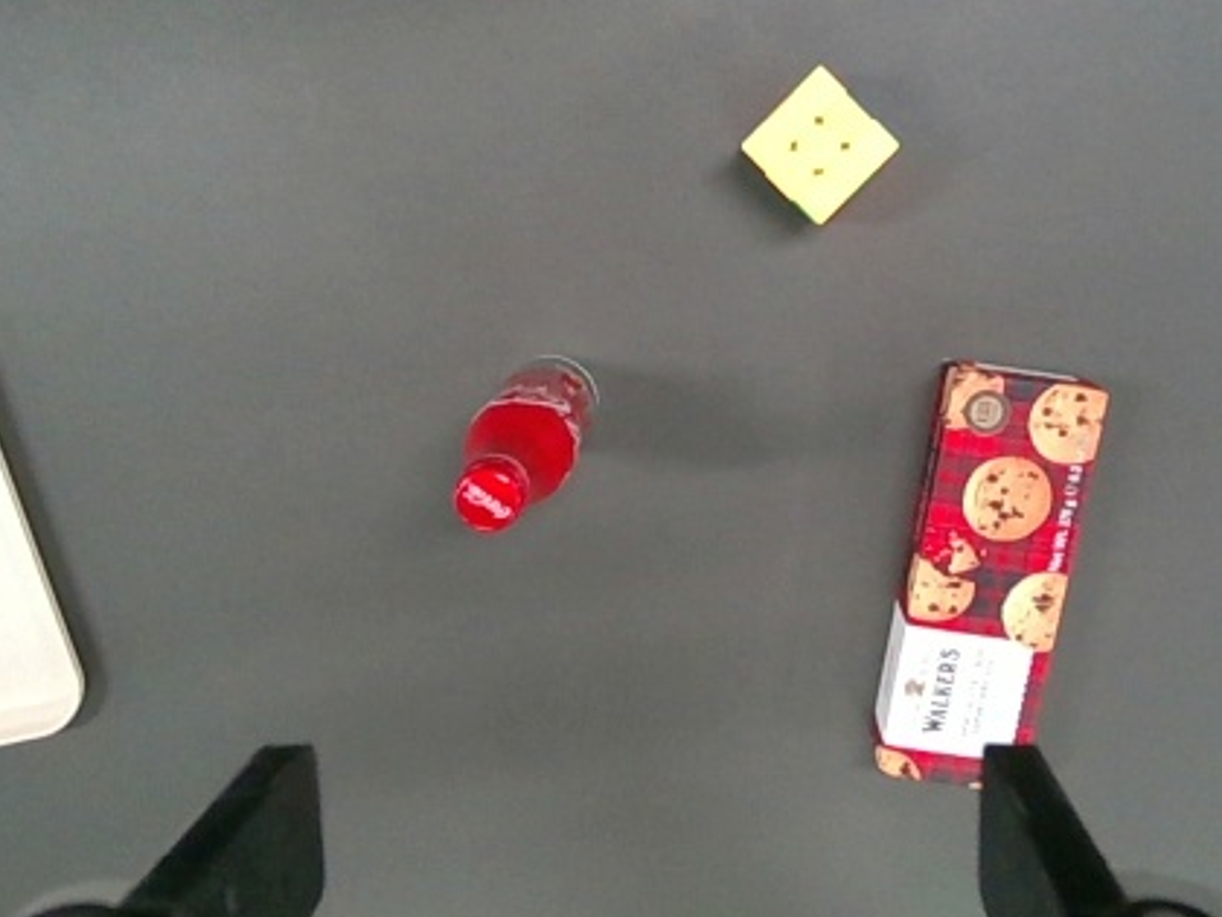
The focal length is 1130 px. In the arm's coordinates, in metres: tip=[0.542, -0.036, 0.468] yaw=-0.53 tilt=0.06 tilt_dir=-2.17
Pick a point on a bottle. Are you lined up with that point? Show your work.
Bottle: pixel (525, 438)
Going straight down, the gripper lands at: (698, 317)
Error right in the image ≈ -0.075 m
Error up in the image ≈ -0.034 m
Image right, in the arm's axes = (cos(yaw), sin(yaw)) = (cos(-0.53), sin(-0.53)) = (0.863, -0.506)
Image up, in the arm's axes = (-sin(yaw), cos(yaw)) = (0.506, 0.863)
Move = error right × image right + error up × image up = -0.075 × (0.863, -0.506) + (-0.034) × (0.506, 0.863) = (-0.082, 0.009) m
Target = tip + move = (0.542, -0.036) + (-0.082, 0.009) = (0.460, -0.027) m
Distance to move = √((-0.082)² + 0.009²) = 0.082 m
Lined up (within 0.02 m)? 0.082 ≥ 0.02, so no
